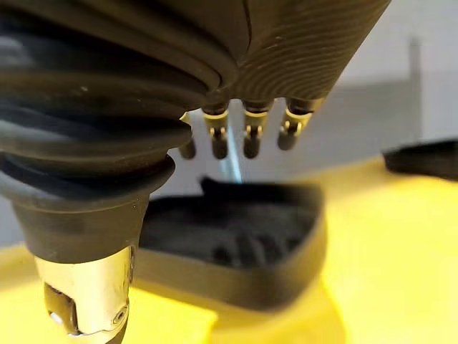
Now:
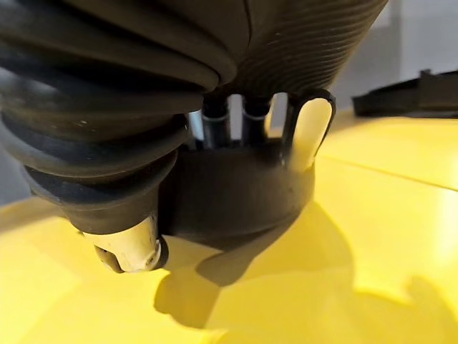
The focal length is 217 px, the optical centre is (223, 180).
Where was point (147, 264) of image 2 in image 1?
on the gripper
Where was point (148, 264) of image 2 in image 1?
on the gripper
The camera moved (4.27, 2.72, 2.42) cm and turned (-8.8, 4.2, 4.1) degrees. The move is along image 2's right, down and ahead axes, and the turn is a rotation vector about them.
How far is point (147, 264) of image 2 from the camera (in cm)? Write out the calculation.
In image 1: it moves with the camera, so can't triangulate
Depth: about 8.9 cm
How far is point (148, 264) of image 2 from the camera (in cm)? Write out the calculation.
In image 1: it moves with the camera, so can't triangulate
Depth: about 8.9 cm
